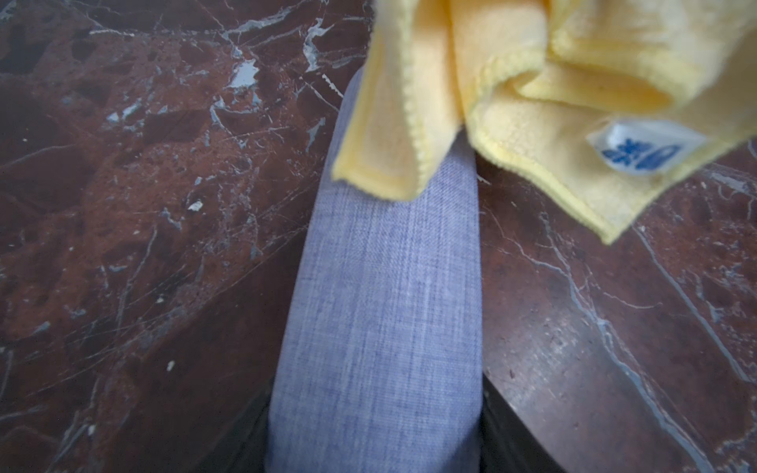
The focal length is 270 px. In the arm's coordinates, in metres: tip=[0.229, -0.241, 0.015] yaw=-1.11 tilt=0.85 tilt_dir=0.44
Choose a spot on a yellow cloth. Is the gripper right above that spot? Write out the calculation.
Yellow cloth: pixel (595, 61)
Going straight down, the gripper lands at: (378, 385)
Error right in the picture ≈ 0.049 m
Error up in the picture ≈ 0.070 m
Picture right, in the arm's axes = (cos(yaw), sin(yaw)) = (cos(-1.11), sin(-1.11)) = (0.445, -0.896)
Picture up, in the arm's axes = (-sin(yaw), cos(yaw)) = (0.896, 0.445)
Move = error right × picture right + error up × picture up = 0.049 × (0.445, -0.896) + 0.070 × (0.896, 0.445) = (0.085, -0.013) m
Target = tip + move = (0.229, -0.241) + (0.085, -0.013) = (0.314, -0.254) m
Distance to move = √(0.085² + (-0.013)²) = 0.086 m
Lined up (within 0.02 m)? 0.086 ≥ 0.02, so no
